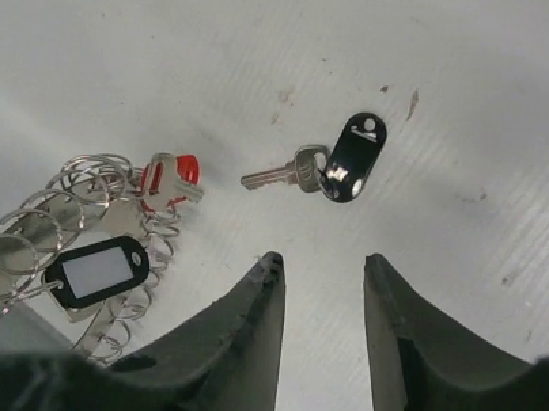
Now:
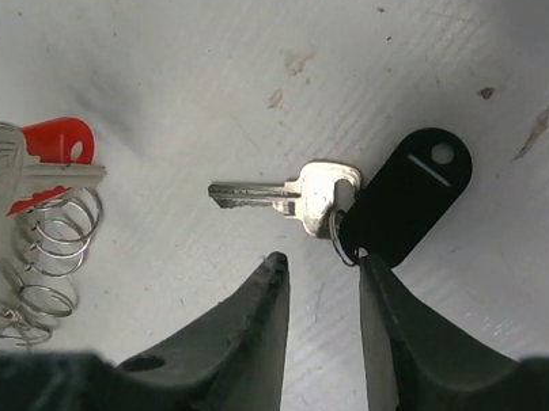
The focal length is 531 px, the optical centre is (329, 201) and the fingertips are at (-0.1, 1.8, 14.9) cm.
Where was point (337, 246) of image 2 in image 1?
[323, 190]
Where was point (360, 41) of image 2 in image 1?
[316, 77]
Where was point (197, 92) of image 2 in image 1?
[231, 124]
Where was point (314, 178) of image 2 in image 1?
[301, 157]
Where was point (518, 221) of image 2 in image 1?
[416, 154]
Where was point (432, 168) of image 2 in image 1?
[365, 134]
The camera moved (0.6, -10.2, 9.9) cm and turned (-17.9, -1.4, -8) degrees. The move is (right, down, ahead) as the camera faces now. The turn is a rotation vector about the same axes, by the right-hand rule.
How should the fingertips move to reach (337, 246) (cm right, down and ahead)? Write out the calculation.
In image 1: (323, 190)
Lens distortion: small
Without the rotation = (323, 190) rotated by (17.9, 1.4, 8) degrees = (350, 18)
Disparity in y = 18 − 246 = -228 px
Pixels from centre = 18 − 201 = -183 px
Depth = (focal length × move down − pixels from centre × move ahead) ÷ disparity = (531 × (-10.2) − (-183) × 9.9) ÷ (-228) = (-5416.2 − (-1811.7)) ÷ (-228) = -3604.5 ÷ (-228) = 15.8 cm
Right of the camera = (x − centre x) × depth ÷ focal length = (337 − 329) × 15.8 ÷ 531 = 0.2 cm
Down from the camera = (y − centre y) × depth ÷ focal length = (246 − 201) × 15.8 ÷ 531 = 1.3 cm
Offset = (right, down, depth) − fingertips = (0.2, 1.3, 15.8) − (-0.1, 1.8, 14.9) = (0.3, -0.5, 0.9) cm
Would the fingertips close on that exact spot? maybe
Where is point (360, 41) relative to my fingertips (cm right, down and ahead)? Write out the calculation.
In image 1: (316, 77)
Lens distortion: small
Without the rotation = (316, 77) rotated by (17.9, 1.4, 8) degrees = (361, -118)
Disparity in y = -118 − 41 = -159 px
Pixels from centre = -118 − 201 = -319 px
Depth = (focal length × move down − pixels from centre × move ahead) ÷ disparity = (531 × (-10.2) − (-319) × 9.9) ÷ (-159) = (-5416.2 − (-3158.1)) ÷ (-159) = -2258.1 ÷ (-159) = 14.2 cm
Right of the camera = (x − centre x) × depth ÷ focal length = (360 − 329) × 14.2 ÷ 531 = 0.8 cm
Down from the camera = (y − centre y) × depth ÷ focal length = (41 − 201) × 14.2 ÷ 531 = -4.3 cm
Offset = (right, down, depth) − fingertips = (0.8, -4.3, 14.2) − (-0.1, 1.8, 14.9) = (0.9, -6.1, -0.7) cm
Would the fingertips close on that exact spot? no
